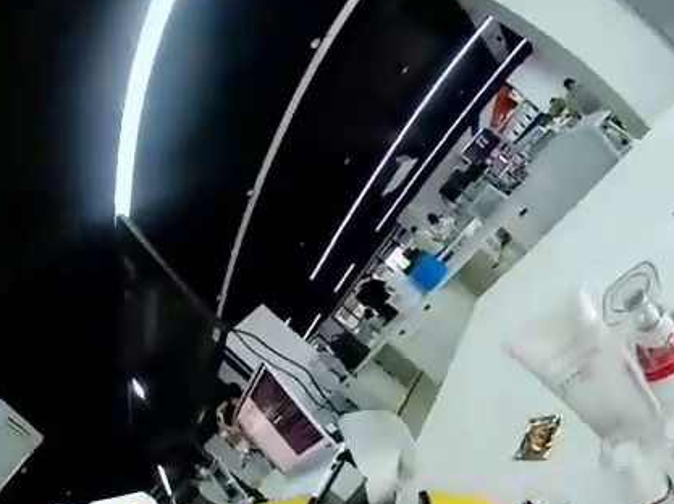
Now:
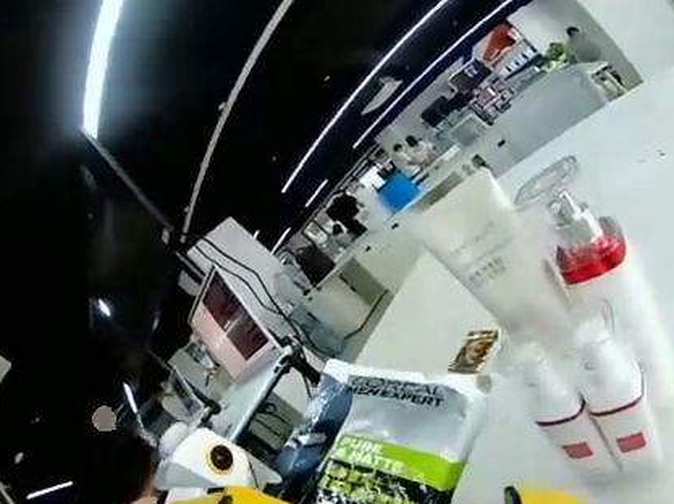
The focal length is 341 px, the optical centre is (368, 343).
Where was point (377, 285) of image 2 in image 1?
[412, 367]
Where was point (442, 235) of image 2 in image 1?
[535, 349]
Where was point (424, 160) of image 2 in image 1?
[447, 237]
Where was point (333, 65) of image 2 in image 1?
[353, 146]
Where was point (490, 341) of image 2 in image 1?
[553, 426]
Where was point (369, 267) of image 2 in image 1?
[404, 350]
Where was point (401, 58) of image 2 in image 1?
[415, 135]
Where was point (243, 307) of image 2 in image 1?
[295, 405]
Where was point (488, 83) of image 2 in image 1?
[499, 150]
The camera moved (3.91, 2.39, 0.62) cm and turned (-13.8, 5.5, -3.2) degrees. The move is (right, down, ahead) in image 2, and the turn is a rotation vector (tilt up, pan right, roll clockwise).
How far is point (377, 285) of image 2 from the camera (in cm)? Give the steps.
Same point in image 1: (412, 367)
Lens distortion: small
With the camera's turn undone = (412, 367) rotated by (13.8, -5.5, 3.2) degrees = (380, 286)
Shift in x = 380 - 377 = 3 px, too small to triangulate
Depth by eye ≈ 346.4 cm
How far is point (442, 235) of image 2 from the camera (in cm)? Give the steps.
Same point in image 1: (535, 349)
Lens distortion: too large to triangulate
Depth by eye ≈ 17.6 cm
